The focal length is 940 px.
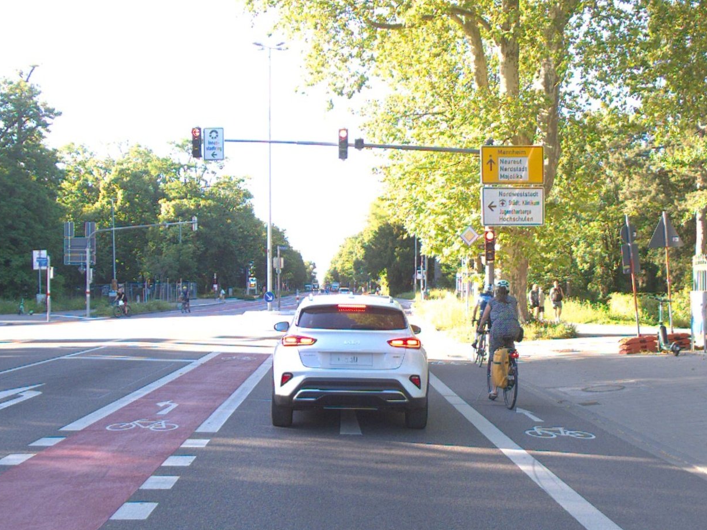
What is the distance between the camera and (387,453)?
9.08 metres

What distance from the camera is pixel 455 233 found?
2790cm

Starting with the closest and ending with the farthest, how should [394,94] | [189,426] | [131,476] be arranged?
1. [131,476]
2. [189,426]
3. [394,94]

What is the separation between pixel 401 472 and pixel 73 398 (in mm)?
6978

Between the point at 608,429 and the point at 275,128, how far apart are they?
1788cm

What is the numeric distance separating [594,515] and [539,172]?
2073 cm

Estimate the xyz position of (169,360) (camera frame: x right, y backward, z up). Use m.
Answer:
(-4.02, -20.46, -1.99)

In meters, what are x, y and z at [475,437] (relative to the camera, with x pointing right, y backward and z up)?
(1.36, -10.33, -1.82)

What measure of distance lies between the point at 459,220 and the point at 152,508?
73.0ft

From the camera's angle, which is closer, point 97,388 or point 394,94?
point 97,388

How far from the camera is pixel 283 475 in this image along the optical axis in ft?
25.8

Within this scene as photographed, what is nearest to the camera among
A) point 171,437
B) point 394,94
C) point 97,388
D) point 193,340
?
point 171,437

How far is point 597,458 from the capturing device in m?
9.06

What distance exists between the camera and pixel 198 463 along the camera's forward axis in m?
8.32

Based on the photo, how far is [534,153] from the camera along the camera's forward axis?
87.3 ft

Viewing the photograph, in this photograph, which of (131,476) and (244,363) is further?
(244,363)

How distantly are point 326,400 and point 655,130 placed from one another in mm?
24991

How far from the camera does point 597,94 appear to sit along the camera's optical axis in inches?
1060

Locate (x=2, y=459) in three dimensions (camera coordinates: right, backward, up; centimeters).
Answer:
(-322, -857, -170)

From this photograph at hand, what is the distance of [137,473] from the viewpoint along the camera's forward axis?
25.8 ft

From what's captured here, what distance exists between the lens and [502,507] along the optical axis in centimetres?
679

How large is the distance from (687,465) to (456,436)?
2510 millimetres

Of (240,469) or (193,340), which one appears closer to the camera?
(240,469)
